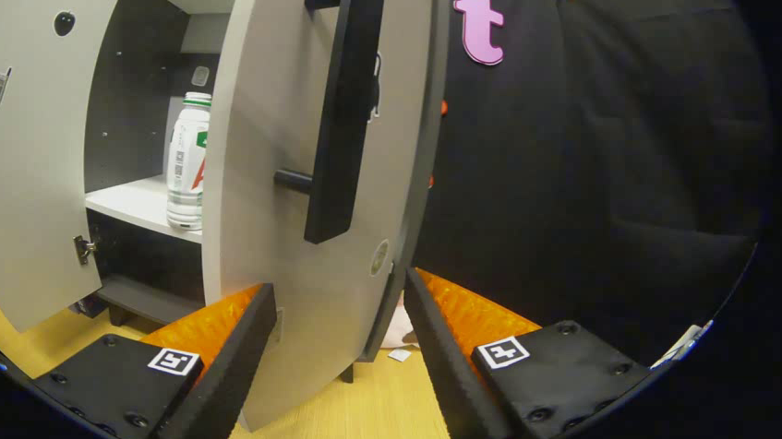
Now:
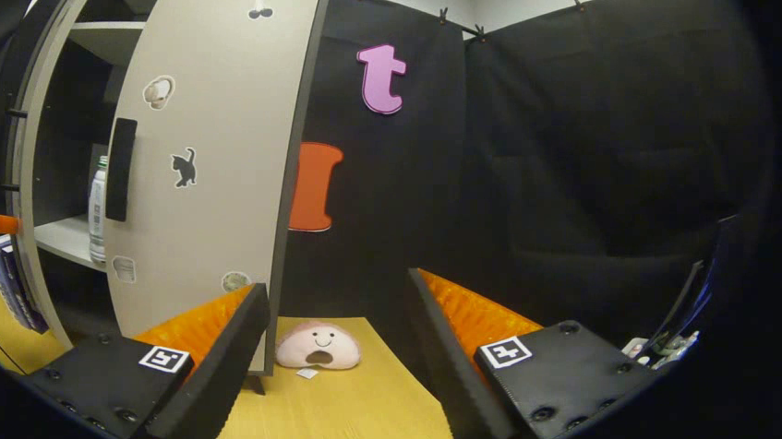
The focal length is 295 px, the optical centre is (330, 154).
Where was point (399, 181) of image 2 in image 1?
[506, 139]
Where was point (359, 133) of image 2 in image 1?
[462, 83]
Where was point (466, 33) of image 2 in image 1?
out of view
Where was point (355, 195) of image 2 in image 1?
[462, 152]
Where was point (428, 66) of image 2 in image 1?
[524, 20]
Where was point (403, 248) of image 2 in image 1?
[507, 213]
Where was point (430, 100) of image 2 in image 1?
[530, 55]
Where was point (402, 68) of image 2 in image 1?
[499, 20]
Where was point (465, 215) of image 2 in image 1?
[567, 180]
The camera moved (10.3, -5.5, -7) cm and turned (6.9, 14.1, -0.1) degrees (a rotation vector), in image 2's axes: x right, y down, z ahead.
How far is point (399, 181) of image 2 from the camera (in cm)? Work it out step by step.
In image 1: (506, 139)
Lens distortion: too large to triangulate
Estimated depth: about 101.3 cm
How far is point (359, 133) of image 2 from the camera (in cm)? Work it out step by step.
In image 1: (462, 83)
Lens distortion: too large to triangulate
Estimated depth: about 100.5 cm
